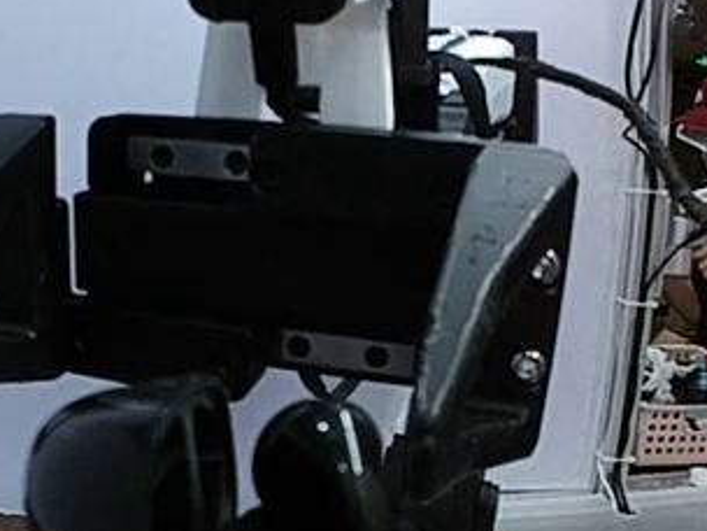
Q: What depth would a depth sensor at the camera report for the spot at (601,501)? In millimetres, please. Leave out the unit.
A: 795
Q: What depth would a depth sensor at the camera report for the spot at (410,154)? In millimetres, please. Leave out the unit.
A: 164
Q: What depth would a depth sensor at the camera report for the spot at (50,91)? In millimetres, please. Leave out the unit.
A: 693
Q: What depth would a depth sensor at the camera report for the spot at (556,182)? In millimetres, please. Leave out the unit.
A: 145
